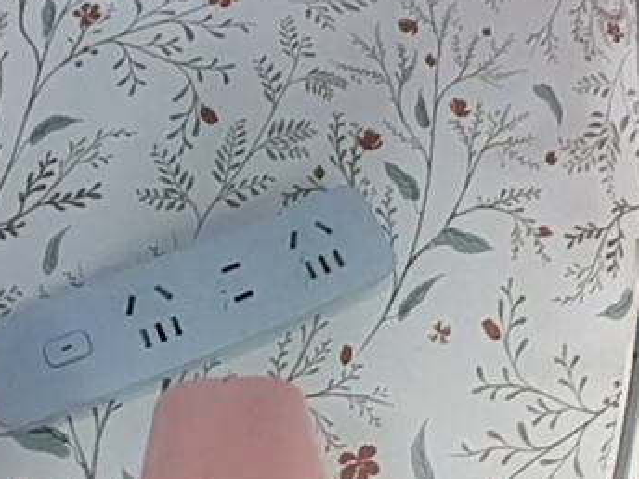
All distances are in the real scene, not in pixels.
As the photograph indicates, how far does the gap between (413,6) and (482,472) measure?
0.25 m

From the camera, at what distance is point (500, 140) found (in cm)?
32.4

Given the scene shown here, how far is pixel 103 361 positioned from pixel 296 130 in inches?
5.71

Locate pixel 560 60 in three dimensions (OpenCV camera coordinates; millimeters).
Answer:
(147, -105, 354)

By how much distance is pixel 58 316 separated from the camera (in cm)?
22.8

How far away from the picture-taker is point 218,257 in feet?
0.81

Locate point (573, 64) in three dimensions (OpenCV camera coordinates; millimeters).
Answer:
(155, -103, 354)

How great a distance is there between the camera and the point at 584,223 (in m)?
0.32

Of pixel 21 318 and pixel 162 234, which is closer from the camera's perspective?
pixel 21 318

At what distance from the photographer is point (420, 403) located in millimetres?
269

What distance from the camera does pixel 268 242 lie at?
253 mm

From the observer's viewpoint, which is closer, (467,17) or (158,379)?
(158,379)

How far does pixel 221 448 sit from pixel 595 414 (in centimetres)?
25.2

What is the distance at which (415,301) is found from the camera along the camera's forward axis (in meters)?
0.28

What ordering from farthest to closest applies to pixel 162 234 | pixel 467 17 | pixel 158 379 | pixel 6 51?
pixel 467 17 > pixel 6 51 > pixel 162 234 > pixel 158 379

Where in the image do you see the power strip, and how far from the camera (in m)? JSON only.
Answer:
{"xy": [186, 305], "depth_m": 0.239}

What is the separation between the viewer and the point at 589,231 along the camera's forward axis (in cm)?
31.5

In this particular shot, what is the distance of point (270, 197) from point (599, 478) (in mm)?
206
